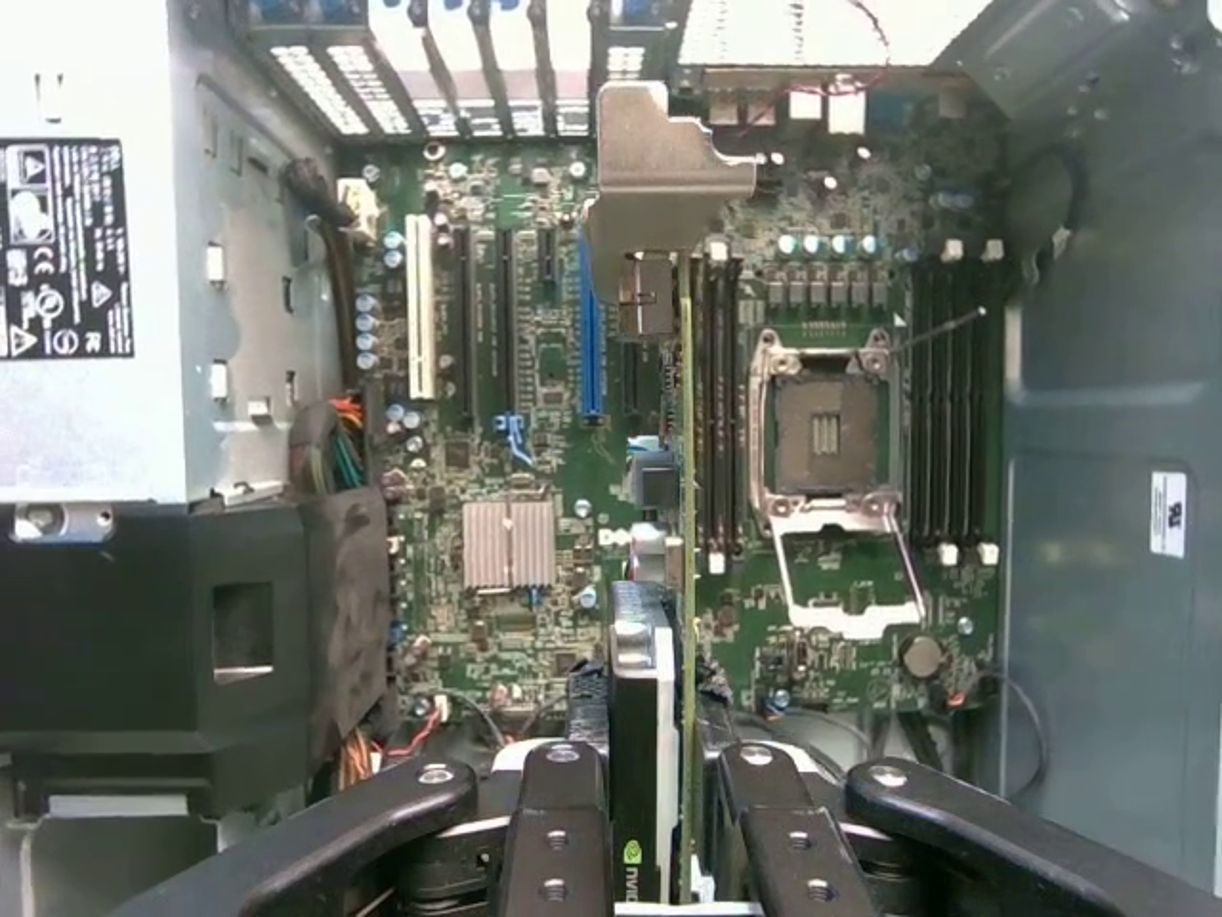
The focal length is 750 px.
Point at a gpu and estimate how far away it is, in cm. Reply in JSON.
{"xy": [648, 719], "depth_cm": 12.3}
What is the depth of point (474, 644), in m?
0.376
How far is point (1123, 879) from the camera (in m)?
0.077
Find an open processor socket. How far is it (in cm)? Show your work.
Location: (827, 428)
Opposite edges: (748, 490), (902, 477)
Span in the image = sqrt((902 - 748)^2 + (490 - 477)^2) = 155 px
True span ≈ 7.9 cm
Depth = focal length * true span / span in the image = 750 * 7.9 / 155 = 38.2 cm
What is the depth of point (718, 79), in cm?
33.9
